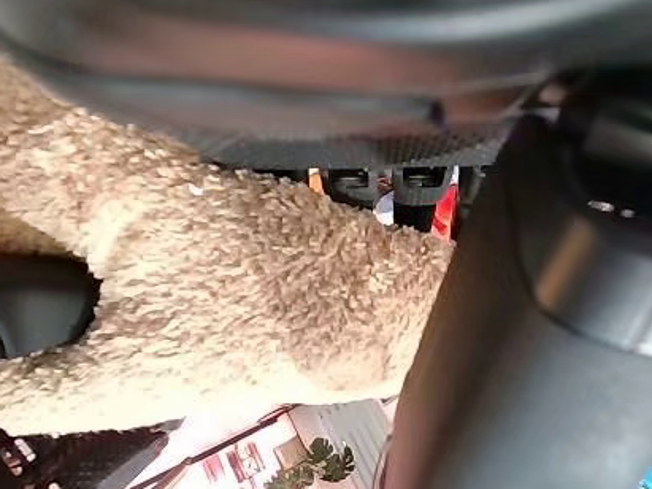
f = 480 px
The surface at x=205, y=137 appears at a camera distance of 8.1 cm.
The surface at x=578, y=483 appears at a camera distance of 6.1 cm.
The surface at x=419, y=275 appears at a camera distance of 10.8 cm.
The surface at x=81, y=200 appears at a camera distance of 10.7 cm.
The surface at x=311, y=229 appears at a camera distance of 10.5 cm.
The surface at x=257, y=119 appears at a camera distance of 6.8 cm.
